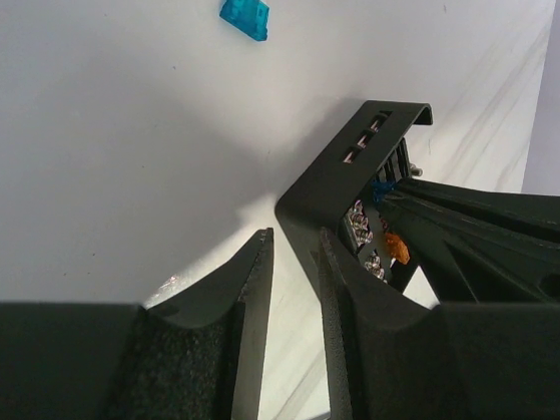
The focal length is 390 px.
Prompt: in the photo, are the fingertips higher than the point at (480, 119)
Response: No

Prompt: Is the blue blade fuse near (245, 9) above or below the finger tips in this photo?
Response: Above

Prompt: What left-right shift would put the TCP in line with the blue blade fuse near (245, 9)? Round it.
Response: Left: 1cm

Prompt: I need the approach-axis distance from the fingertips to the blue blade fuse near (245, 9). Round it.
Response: 5cm

